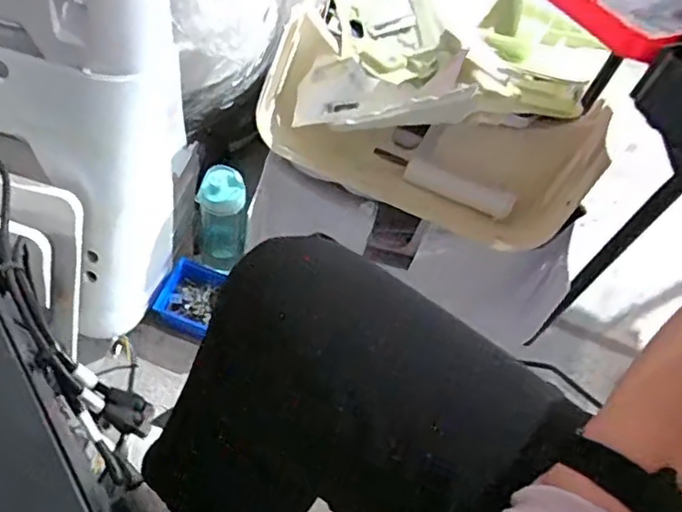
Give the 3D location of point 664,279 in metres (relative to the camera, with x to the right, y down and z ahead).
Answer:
(0.547, 0.041, 1.207)

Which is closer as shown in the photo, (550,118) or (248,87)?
(550,118)

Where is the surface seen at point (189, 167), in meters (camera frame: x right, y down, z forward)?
(-0.262, -0.153, 1.007)

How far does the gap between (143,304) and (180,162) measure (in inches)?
9.54

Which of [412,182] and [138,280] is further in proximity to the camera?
[412,182]

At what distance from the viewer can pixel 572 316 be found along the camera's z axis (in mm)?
1115

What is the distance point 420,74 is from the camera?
862 mm

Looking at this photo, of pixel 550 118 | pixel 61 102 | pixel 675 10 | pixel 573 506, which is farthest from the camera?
pixel 550 118

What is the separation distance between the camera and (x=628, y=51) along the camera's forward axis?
0.728m

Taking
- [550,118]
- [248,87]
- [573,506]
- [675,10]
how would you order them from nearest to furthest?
1. [573,506]
2. [675,10]
3. [550,118]
4. [248,87]

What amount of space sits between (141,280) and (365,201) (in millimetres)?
389

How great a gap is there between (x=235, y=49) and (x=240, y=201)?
264 mm

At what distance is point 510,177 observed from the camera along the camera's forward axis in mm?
978

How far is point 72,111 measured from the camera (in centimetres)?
72.1

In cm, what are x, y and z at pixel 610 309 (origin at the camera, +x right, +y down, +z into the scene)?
(47.8, 9.8, 124.5)

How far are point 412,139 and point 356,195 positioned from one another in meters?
0.134

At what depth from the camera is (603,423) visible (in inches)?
15.57

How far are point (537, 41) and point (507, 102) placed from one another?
50.3 cm

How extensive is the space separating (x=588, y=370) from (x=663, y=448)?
0.767 m

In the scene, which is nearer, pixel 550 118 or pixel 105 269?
pixel 105 269

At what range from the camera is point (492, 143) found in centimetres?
95.5

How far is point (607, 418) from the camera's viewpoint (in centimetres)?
39.6

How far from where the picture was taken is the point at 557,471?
34.7 centimetres
